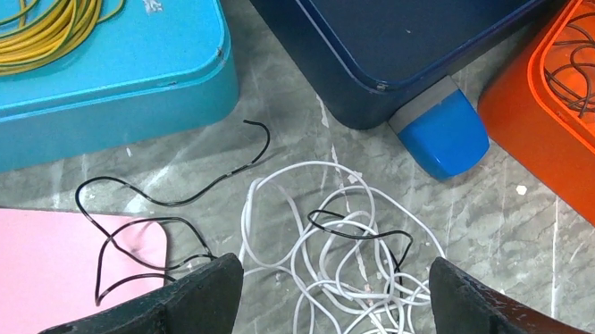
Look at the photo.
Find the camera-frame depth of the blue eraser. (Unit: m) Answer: about 0.22 m
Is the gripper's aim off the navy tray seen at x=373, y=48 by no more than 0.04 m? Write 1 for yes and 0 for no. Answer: 1
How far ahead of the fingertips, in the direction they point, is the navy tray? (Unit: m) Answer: about 0.15 m
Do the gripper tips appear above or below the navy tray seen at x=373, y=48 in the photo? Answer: below
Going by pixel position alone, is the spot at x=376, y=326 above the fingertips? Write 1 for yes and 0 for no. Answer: 0
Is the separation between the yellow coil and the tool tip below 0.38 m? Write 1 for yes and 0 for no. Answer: 1
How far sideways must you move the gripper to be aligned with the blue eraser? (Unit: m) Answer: 0.05 m to the right
